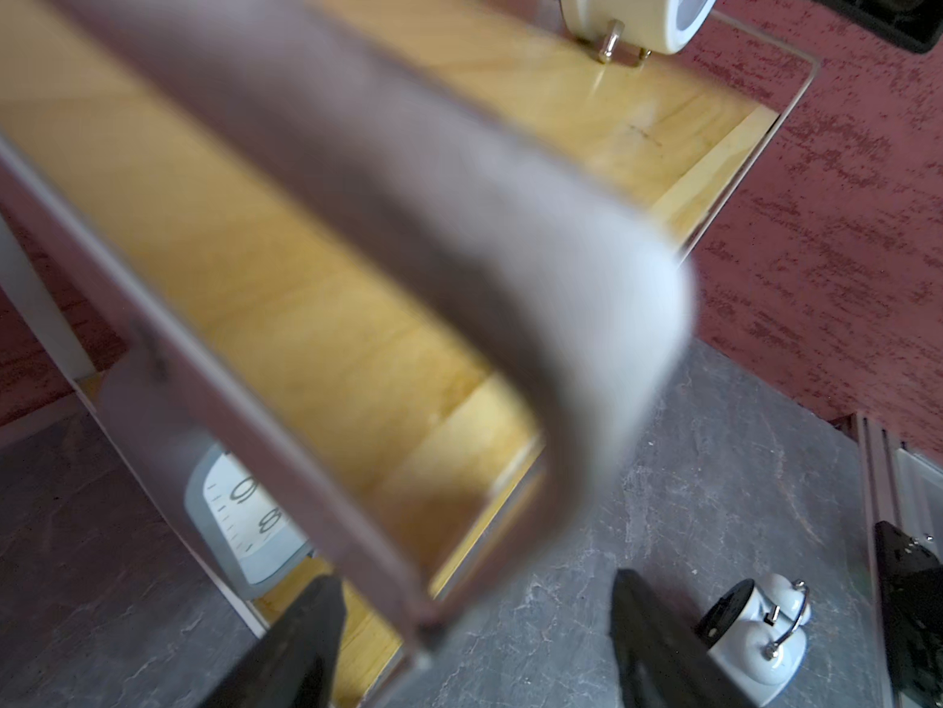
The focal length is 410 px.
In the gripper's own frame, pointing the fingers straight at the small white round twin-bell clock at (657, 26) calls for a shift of 7 cm to the right and 12 cm up.
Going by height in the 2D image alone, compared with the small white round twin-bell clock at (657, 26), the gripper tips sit lower.
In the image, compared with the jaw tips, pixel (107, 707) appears lower.
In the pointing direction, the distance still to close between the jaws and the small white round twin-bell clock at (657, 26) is 13 cm.
